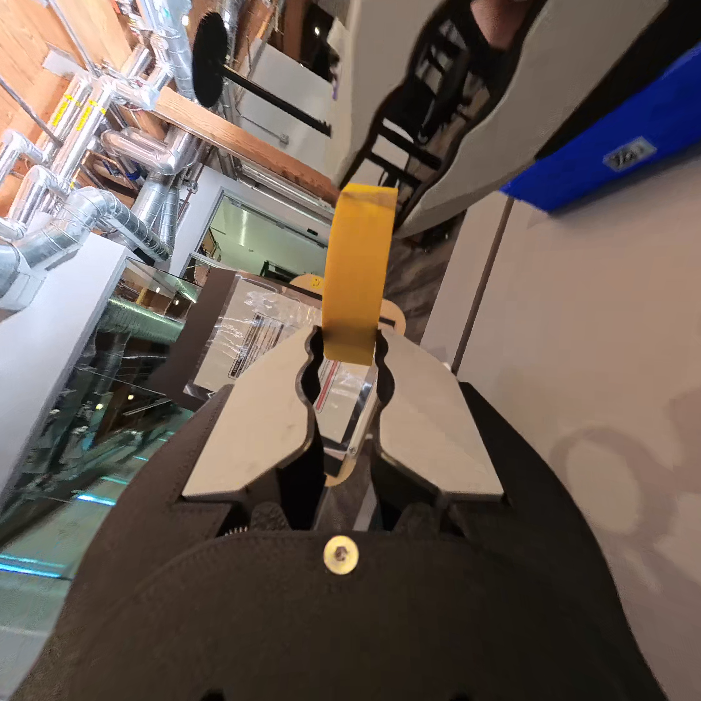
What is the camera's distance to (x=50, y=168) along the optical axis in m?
2.098

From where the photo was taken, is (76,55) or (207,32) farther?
(76,55)

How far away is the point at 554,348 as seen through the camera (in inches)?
14.83

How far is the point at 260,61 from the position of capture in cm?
467.6

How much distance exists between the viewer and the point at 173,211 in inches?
129.10

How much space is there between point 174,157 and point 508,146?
357.9cm

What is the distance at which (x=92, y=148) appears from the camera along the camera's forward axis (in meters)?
2.731

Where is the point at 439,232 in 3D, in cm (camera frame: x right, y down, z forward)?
(76.1, -100.7, 250.9)

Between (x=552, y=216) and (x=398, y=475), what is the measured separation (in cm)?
56.5

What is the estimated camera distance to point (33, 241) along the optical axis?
6.757 ft

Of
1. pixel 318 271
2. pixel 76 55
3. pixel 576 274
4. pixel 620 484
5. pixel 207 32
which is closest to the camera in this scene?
pixel 620 484

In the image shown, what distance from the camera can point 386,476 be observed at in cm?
7.1

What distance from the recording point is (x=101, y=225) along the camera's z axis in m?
2.663

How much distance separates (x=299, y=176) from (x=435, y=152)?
6.937 ft

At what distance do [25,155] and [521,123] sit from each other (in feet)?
11.435

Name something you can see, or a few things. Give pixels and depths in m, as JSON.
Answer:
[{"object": "yellow tape roll", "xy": [356, 273], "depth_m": 0.121}, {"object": "grey tabletop", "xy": [569, 341], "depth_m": 0.362}]

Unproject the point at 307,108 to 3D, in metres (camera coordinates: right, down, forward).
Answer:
(-0.708, -4.017, 4.892)
